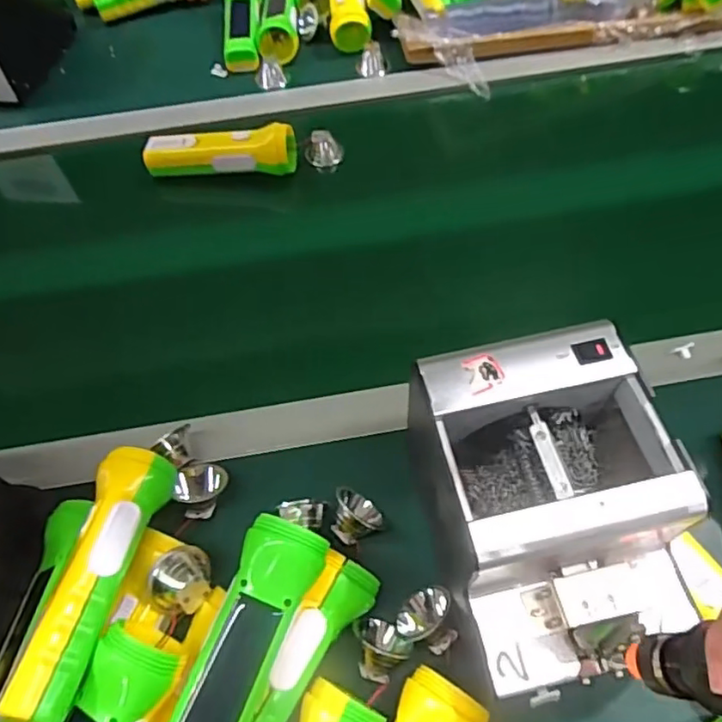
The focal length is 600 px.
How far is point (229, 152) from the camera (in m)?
0.638
